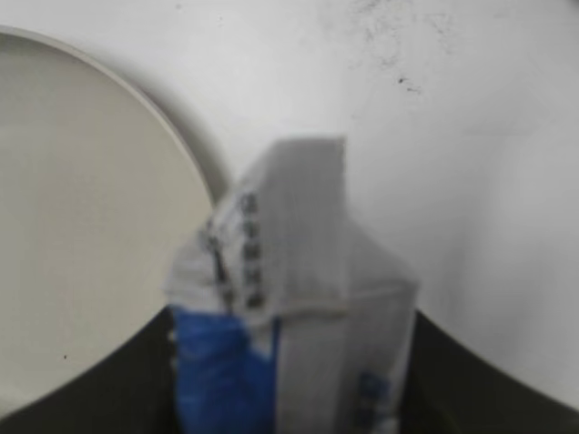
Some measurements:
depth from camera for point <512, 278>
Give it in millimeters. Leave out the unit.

211

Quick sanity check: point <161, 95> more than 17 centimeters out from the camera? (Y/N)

Y

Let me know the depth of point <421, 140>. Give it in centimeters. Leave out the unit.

20.5

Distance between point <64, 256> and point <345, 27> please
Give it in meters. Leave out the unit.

0.179

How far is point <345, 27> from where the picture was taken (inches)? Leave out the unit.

7.8

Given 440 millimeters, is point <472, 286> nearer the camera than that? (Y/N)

Y

